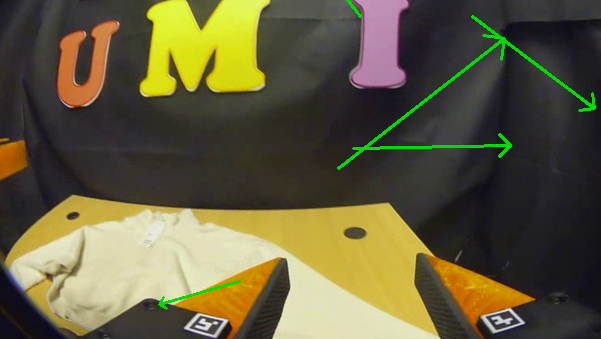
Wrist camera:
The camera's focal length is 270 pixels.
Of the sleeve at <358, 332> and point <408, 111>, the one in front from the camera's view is the sleeve at <358, 332>.
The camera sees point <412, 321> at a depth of 0.314m.
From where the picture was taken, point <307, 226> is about 0.634m away.
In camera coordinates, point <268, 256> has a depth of 0.506m.
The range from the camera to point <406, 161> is 0.700m.
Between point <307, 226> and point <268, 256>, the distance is 0.159m.
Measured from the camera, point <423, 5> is 0.531m away.
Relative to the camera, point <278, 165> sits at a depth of 0.693m.
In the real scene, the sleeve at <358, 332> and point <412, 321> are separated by 0.087m, point to point.
